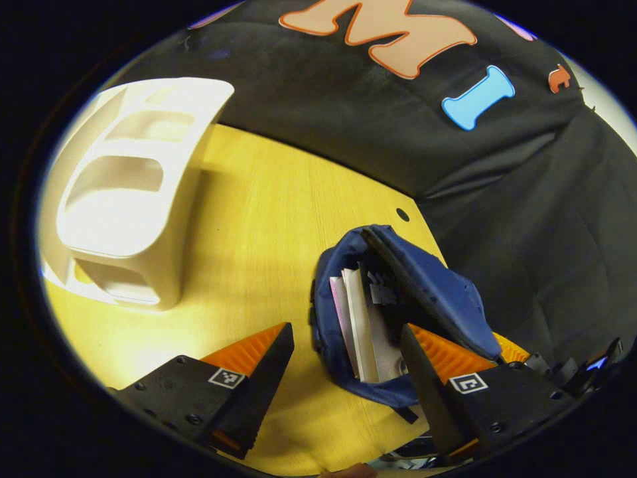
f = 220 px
Query: I need the actual distance from the spot at pixel [249, 284] to the yellow table seen at [246, 219], not the on-screen one. Report lengths in cm. Number only.
Result: 12.2
Query: Between the yellow table seen at [246, 219] and the spot at pixel [277, 166], what's closest to the camera?
Result: yellow table seen at [246, 219]
Query: I'd like the distance from the camera to the spot at pixel [257, 211]. Report lengths in cm. Number only.
Result: 35.2
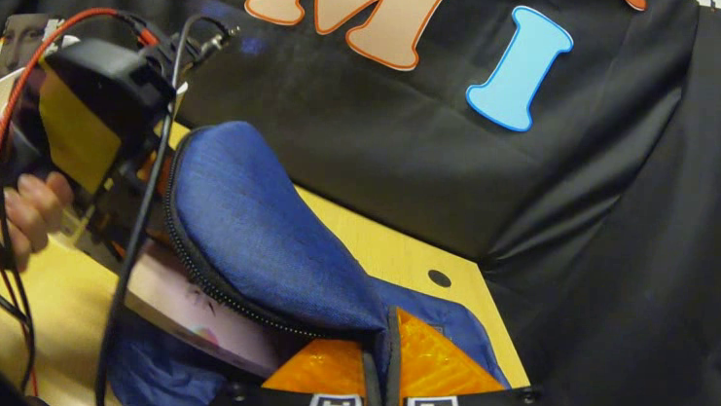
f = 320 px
Query: I need the actual distance from the spot at pixel [599, 270] to the spot at pixel [446, 268], not the on-screen one. Report lengths in cm. Number only.
Result: 41.5
Query: I'd like the distance from the camera to the spot at pixel [602, 206]. Report lengths in cm. Number only.
Result: 61.4
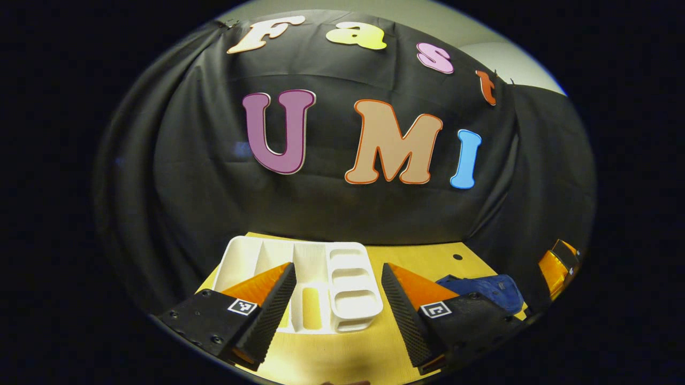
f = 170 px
Query: I need the actual distance from the spot at pixel [362, 136] to the white slotted bookshelf rack seen at [299, 267], not the on-screen one. Report lengths in cm. Number only.
Result: 47.7
Query: I'd like the distance from the camera to the white slotted bookshelf rack seen at [299, 267]. Report lengths in cm. Number only.
Result: 43.3
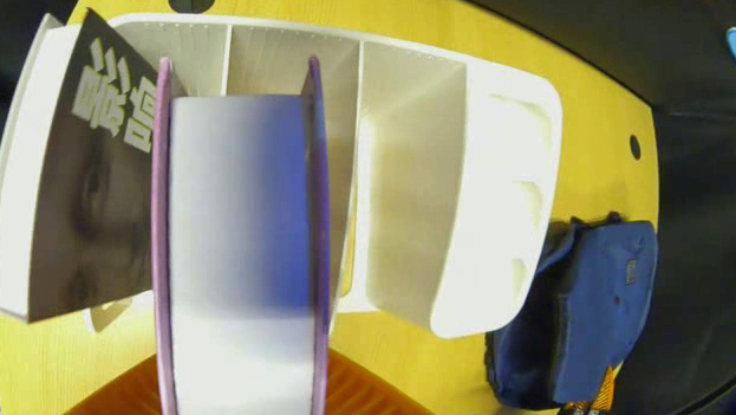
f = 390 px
Query: I need the actual distance from the spot at pixel [372, 89] to the spot at pixel [560, 205], not the on-screen one. Report lengths in cm. Number only.
Result: 41.7
Query: I'd like the distance from the camera to the spot at pixel [281, 329]. Report lengths in cm. Number only.
Result: 7.5
